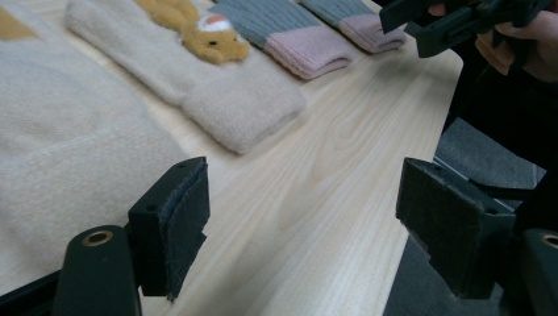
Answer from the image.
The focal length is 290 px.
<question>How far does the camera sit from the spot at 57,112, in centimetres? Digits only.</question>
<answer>13.0</answer>
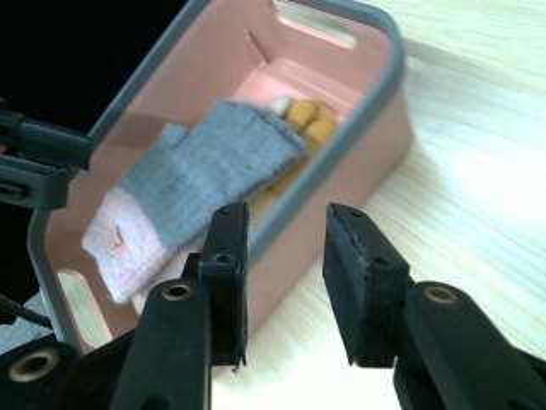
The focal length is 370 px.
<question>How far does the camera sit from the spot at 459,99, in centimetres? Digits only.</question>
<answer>25.2</answer>
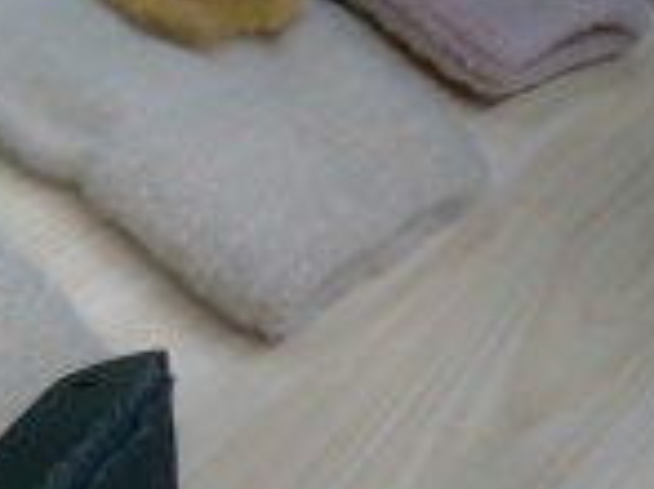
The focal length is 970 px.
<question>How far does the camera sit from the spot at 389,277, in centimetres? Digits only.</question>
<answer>20.4</answer>
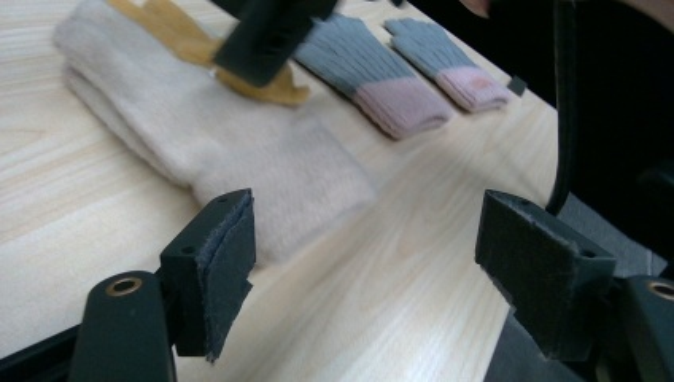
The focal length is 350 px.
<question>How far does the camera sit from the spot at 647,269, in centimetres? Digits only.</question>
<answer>141.9</answer>
